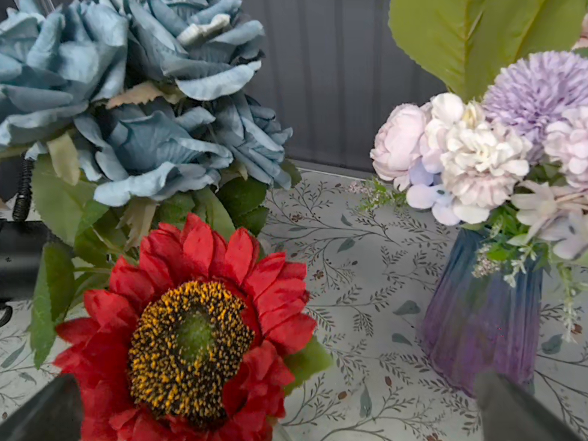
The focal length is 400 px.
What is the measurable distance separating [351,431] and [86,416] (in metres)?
0.331

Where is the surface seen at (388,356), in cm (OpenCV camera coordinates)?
(10.3, 13.7, 46.8)

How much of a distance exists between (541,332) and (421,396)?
153mm

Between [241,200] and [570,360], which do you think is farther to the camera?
[570,360]

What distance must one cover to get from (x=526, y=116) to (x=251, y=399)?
193 mm

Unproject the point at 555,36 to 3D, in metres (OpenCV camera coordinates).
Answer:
(0.180, -0.119, 0.269)

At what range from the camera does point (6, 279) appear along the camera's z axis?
28.3cm

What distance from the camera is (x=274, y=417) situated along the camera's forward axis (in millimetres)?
147

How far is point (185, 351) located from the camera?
0.539 ft

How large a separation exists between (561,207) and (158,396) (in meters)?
0.210

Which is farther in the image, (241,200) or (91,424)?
(241,200)

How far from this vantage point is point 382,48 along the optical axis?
1.827 ft

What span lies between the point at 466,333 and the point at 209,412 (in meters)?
0.289

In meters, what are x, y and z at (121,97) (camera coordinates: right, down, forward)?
(-0.070, -0.047, 0.156)

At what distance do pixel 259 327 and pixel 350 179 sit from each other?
520mm

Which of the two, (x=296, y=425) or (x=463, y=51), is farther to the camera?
(x=296, y=425)

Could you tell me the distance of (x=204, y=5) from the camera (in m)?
0.178

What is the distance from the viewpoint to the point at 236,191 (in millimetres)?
220

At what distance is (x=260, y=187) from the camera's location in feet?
0.737

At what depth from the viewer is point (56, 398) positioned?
3.35 inches

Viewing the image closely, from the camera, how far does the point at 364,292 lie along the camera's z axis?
0.526 metres

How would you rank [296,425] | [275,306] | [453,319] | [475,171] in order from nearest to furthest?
[275,306] → [475,171] → [453,319] → [296,425]

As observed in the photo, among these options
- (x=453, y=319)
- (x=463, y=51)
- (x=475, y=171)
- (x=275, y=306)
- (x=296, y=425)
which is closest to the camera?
(x=275, y=306)
